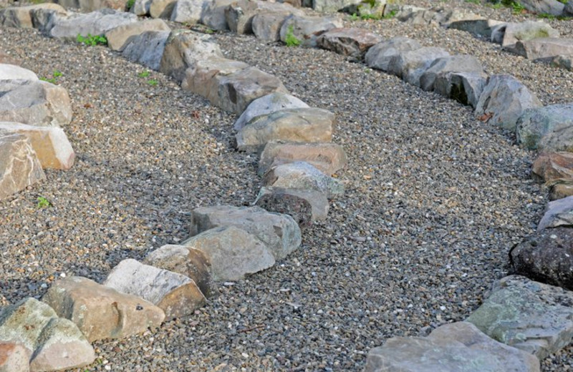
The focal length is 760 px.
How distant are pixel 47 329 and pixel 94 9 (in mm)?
8082

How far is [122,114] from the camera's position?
7.61 meters

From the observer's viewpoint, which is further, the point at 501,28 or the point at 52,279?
the point at 501,28

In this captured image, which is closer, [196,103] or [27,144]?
[27,144]

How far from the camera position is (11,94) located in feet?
23.9

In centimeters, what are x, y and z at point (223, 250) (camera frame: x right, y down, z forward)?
(-41, 42, 495)

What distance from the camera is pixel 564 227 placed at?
15.9 ft

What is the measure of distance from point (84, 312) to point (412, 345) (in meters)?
1.78

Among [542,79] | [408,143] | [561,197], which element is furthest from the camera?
[542,79]

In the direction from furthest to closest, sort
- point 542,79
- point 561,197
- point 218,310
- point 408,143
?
point 542,79 > point 408,143 > point 561,197 > point 218,310

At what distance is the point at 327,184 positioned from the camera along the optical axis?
609 cm

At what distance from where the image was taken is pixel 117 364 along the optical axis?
13.3ft

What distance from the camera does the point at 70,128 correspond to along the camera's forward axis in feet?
24.0

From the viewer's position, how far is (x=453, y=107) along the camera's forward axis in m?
7.84

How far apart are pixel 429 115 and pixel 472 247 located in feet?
8.41

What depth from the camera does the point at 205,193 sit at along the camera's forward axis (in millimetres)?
6113

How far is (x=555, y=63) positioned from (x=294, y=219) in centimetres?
486

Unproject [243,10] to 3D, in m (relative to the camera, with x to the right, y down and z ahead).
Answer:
(-0.58, -2.36, 10.19)

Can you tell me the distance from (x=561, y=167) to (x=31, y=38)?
274 inches

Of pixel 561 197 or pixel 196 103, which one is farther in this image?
pixel 196 103

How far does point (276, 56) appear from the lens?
9156 mm

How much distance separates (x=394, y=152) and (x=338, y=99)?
1327mm

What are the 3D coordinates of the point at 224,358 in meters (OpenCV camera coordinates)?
(-0.34, 0.94, 4.13)
